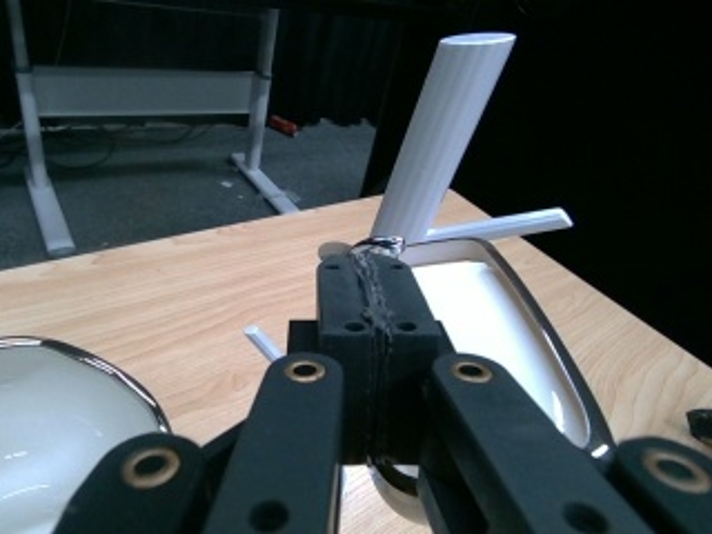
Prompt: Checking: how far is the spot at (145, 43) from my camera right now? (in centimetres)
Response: 171.4 cm

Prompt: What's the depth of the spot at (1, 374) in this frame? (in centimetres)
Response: 19.5 cm

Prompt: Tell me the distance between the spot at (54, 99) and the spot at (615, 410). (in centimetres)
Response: 159.9 cm

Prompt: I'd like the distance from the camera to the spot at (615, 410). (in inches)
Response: 16.6 in

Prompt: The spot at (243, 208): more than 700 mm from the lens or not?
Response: Yes

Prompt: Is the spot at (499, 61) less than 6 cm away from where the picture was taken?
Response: No

